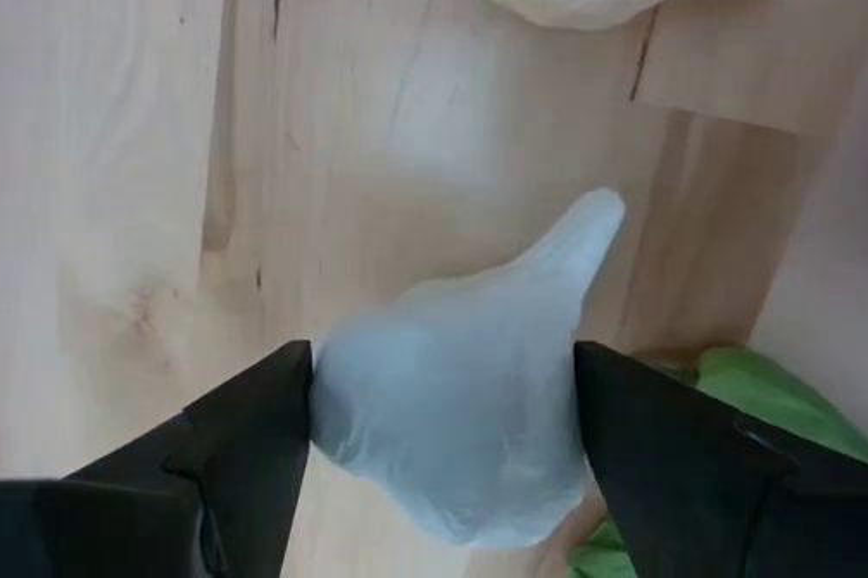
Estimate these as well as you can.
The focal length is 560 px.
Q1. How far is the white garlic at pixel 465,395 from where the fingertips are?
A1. about 1.1 cm

